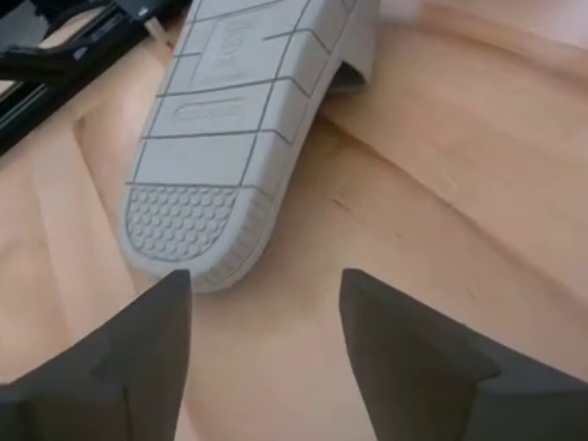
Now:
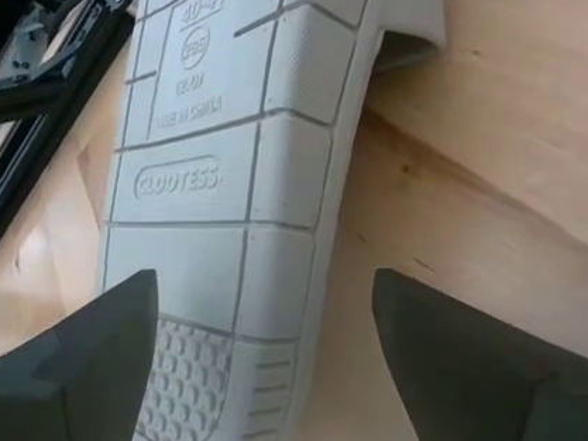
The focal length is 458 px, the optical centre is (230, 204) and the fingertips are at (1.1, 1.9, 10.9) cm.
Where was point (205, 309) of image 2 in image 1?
[219, 177]
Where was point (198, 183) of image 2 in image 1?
[223, 113]
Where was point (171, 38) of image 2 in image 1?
[214, 36]
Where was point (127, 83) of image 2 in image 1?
[174, 58]
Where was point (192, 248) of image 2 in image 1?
[213, 147]
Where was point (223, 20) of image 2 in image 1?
[255, 31]
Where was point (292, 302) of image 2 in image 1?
[275, 177]
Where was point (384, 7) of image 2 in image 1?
[344, 47]
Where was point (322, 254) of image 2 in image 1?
[292, 160]
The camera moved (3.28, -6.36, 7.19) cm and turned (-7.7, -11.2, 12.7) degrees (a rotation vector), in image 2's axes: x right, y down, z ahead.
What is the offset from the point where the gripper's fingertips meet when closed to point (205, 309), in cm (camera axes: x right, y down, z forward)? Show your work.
Same point in image 1: (219, 177)
Lens distortion: small
Without the rotation = (219, 177) rotated by (7.7, 11.2, -12.7) degrees = (296, 107)
Shift in y = 107 − 309 = -202 px
Pixels from centre = 107 − 204 = -97 px
Depth = (focal length × move down − pixels from centre × move ahead) / shift = (458 × (-6.36) − (-97) × 7.19) / (-202) = (-2912.88 − (-697.43)) / (-202) = -2215.45 / (-202) = 11.0 cm
Right of the camera = (x − centre x) × depth / focal length = (205 − 230) × 11.0 / 458 = -0.6 cm
Down from the camera = (y − centre y) × depth / focal length = (309 − 204) × 11.0 / 458 = 2.5 cm
Offset = (right, down, depth) − fingertips = (-0.6, 2.5, 11.0) − (1.1, 1.9, 10.9) = (-1.7, 0.6, 0.1) cm
Is that point where the fingertips would close? yes
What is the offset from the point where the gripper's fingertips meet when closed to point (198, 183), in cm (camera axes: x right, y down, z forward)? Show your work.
Same point in image 1: (223, 113)
Lens distortion: small
Without the rotation = (223, 113) rotated by (7.7, 11.2, -12.7) degrees = (286, 39)
Shift in y = 39 − 183 = -144 px
Pixels from centre = 39 − 204 = -165 px
Depth = (focal length × move down − pixels from centre × move ahead) / shift = (458 × (-6.36) − (-165) × 7.19) / (-144) = (-2912.88 − (-1186.35)) / (-144) = -1726.53 / (-144) = 12.0 cm
Right of the camera = (x − centre x) × depth / focal length = (198 − 230) × 12.0 / 458 = -0.8 cm
Down from the camera = (y − centre y) × depth / focal length = (183 − 204) × 12.0 / 458 = -0.6 cm
Offset = (right, down, depth) − fingertips = (-0.8, -0.6, 12.0) − (1.1, 1.9, 10.9) = (-1.9, -2.5, 1.1) cm
Is that point where the fingertips would close? no
